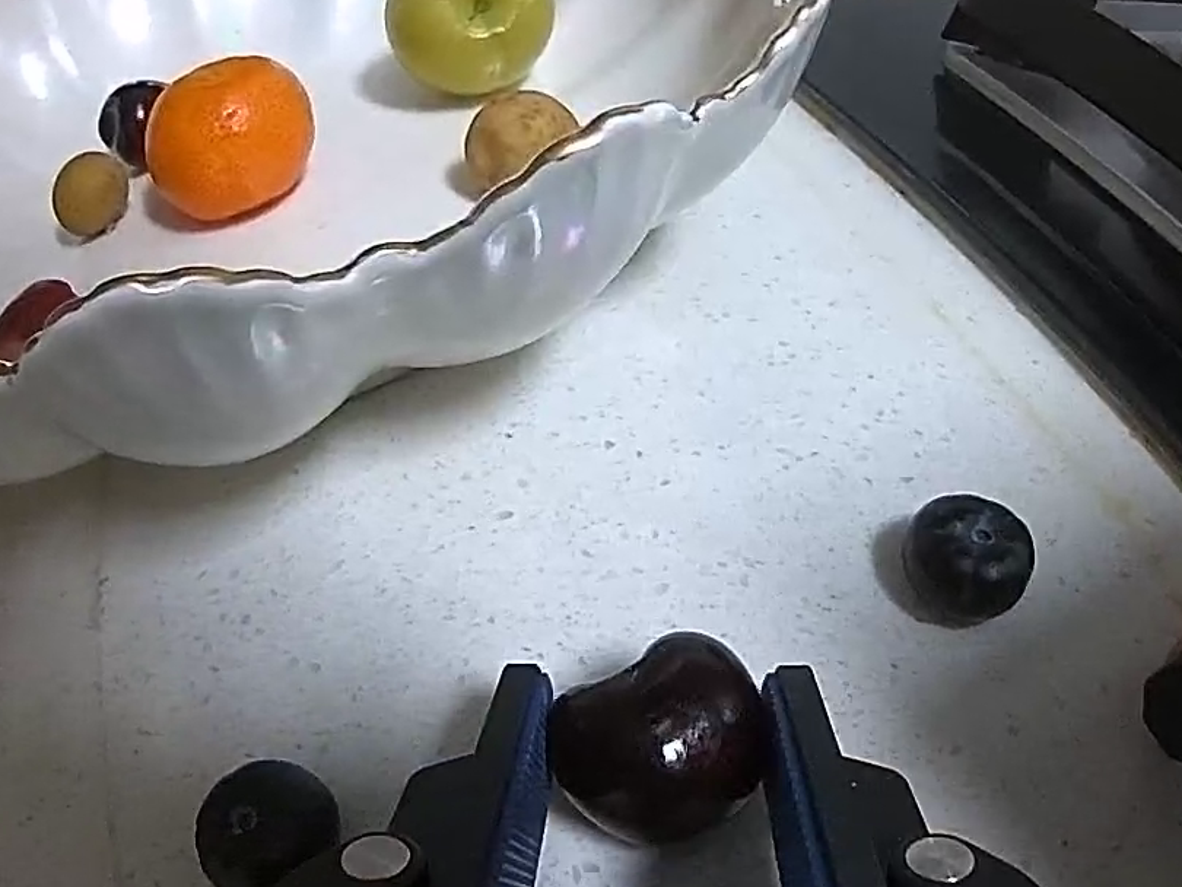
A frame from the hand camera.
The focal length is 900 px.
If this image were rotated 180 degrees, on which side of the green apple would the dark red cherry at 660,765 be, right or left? left
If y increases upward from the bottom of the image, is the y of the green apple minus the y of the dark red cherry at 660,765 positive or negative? positive
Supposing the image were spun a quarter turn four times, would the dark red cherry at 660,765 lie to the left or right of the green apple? right
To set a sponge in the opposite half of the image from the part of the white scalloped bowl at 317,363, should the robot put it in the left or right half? right
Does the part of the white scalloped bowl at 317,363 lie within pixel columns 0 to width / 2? yes
